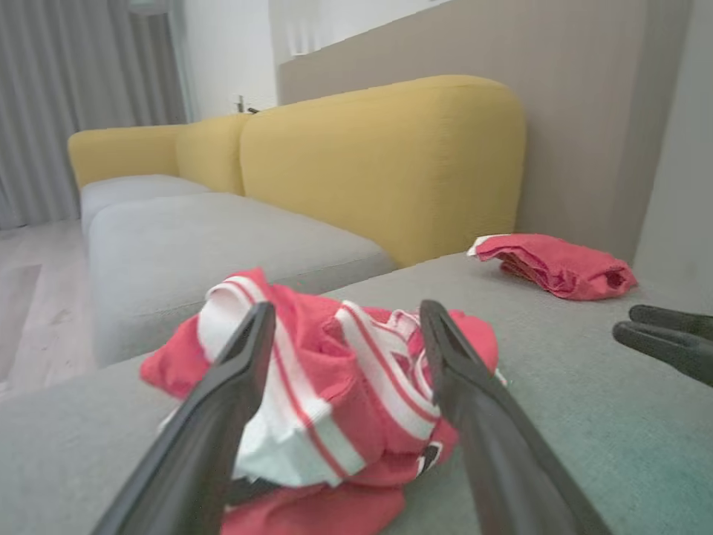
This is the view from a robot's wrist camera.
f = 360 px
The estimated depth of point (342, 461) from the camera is 15.2 cm.
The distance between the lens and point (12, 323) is 116.3 cm.
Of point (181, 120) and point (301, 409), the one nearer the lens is point (301, 409).
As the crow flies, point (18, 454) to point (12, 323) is 135.1 cm.
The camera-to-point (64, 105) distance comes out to 262.0 cm.
